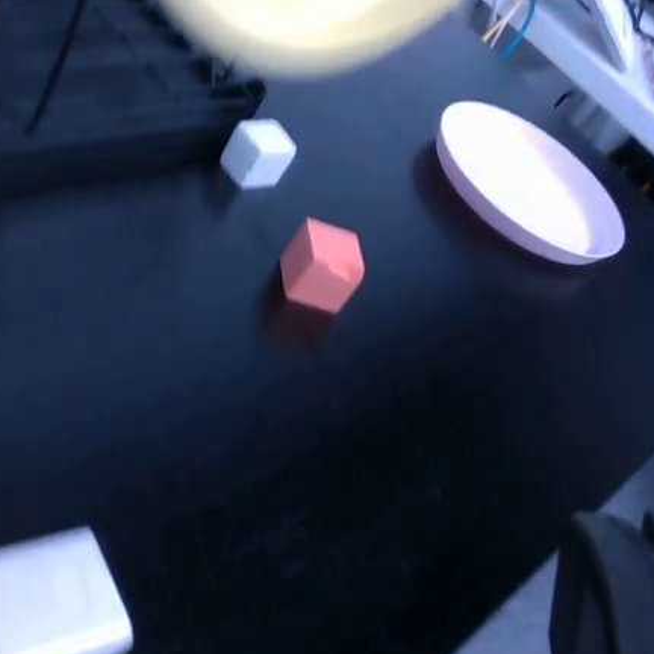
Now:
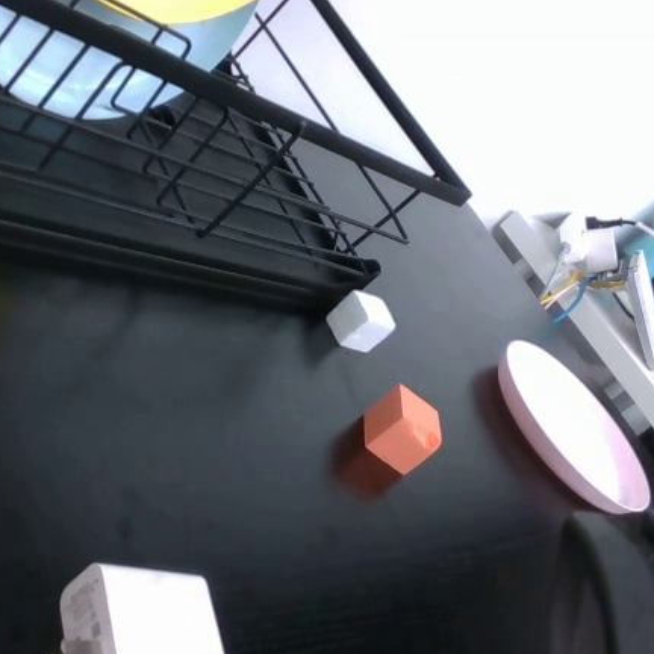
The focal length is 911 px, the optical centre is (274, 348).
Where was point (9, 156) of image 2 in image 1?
out of view
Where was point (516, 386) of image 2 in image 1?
[456, 162]
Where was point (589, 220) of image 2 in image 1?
out of view
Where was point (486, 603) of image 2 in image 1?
[444, 418]
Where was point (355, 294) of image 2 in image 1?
[241, 127]
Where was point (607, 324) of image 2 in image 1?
[566, 34]
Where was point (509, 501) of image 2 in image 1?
[462, 294]
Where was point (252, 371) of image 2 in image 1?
[136, 257]
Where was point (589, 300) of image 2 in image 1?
[543, 12]
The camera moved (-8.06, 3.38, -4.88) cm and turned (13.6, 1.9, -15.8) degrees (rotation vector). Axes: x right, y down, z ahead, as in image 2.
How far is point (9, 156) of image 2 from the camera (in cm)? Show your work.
Same point in image 1: out of view, so can't triangulate
Depth ≈ 49.3 cm
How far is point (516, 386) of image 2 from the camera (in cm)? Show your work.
Same point in image 1: (456, 162)
Lens distortion: small
Corrected for the turn = (456, 162) rotated by (-13.6, -1.9, 15.8) degrees = (436, 430)
Parallax in x = 436 - 516 = -80 px
Pixels from centre = 436 - 274 = 162 px
Depth = (focal length × move right - pixels from centre × move ahead) / parallax = (911 × (-8.06) - 162 × (-4.88)) / (-80) = (-7342.66 - (-790.56)) / (-80) = -6552.1 / (-80) = 81.9 cm
